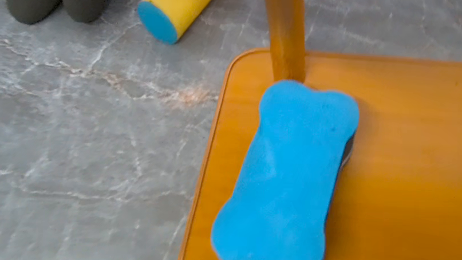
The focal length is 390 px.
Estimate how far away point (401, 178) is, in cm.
15.5
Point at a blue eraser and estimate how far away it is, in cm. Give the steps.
Position in the image: (269, 224)
Opposite edges: (240, 171), (331, 195)
Size in pixels = √((331 − 240)² + (195 − 171)²) = 94 px
Physical size ≈ 3.2 cm
Depth = focal length × physical size / size in pixels = 390 × 3.2 / 94 = 13.3 cm
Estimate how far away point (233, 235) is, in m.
0.12
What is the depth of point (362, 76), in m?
0.18
